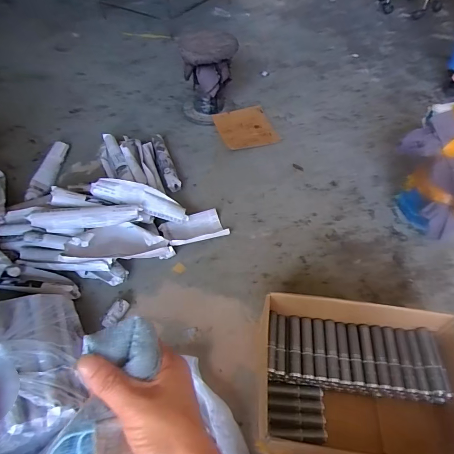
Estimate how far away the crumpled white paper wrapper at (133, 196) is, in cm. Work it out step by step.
Endpoints: (90, 184), (187, 217)
Real span ≈ 29.4 cm
Span in the image = √((187 − 90)² + (217 − 184)²) = 102 px
Focal length ≈ 340 px
Distance from the camera = focal length × real span / span in the image = 340 × 29.4 / 102 = 98.0 cm
